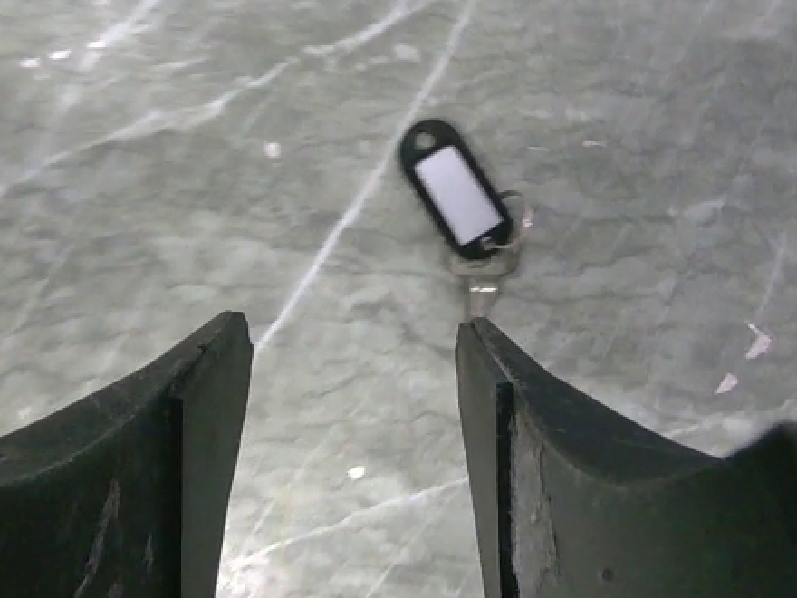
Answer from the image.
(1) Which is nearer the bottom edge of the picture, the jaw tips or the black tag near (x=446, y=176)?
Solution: the jaw tips
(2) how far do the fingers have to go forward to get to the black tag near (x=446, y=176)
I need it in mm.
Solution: roughly 78 mm
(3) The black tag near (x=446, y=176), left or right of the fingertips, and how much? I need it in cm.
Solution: right: 2 cm
